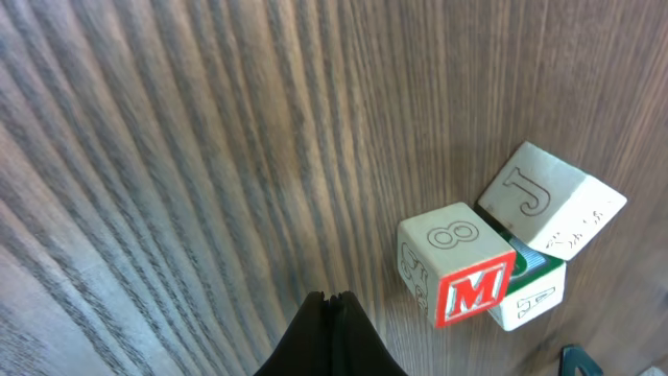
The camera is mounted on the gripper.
Question: Relative to the camera, is the surface at column 568, row 289 nearer than the surface at column 168, row 328?
[a] No
[b] Yes
Answer: a

Question: Next, the distance between the surface at column 513, row 112 and the surface at column 354, row 233.
[a] 2.8 in
[b] 1.9 in
Answer: a

Question: I want the one farther from the camera, the surface at column 87, row 79 or the surface at column 354, row 233.
[a] the surface at column 354, row 233
[b] the surface at column 87, row 79
Answer: a

